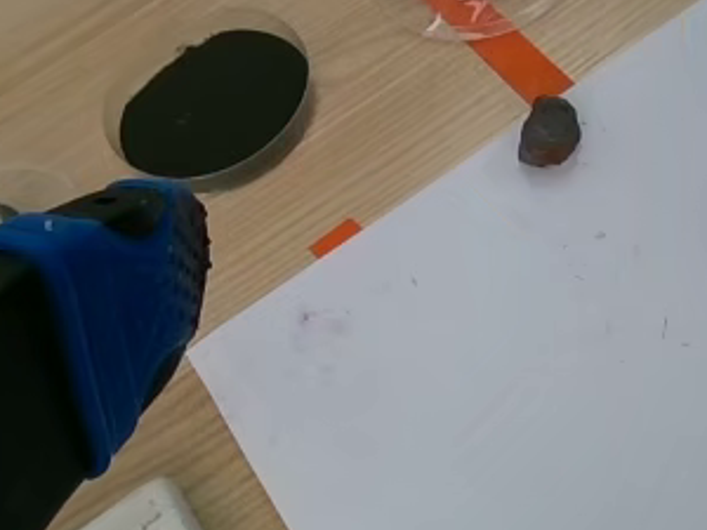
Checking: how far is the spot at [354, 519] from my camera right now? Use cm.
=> 29.6 cm
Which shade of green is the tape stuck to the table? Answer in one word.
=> Orange.
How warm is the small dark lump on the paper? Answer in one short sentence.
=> I can't tell its temperature from a photo.
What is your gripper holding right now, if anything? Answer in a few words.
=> Nothing that I can see.
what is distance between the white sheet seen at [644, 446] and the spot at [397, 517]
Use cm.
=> 8.0 cm
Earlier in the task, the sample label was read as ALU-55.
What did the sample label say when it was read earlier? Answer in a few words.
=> It said ALU-55.
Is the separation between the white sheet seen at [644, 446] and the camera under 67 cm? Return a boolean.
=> true
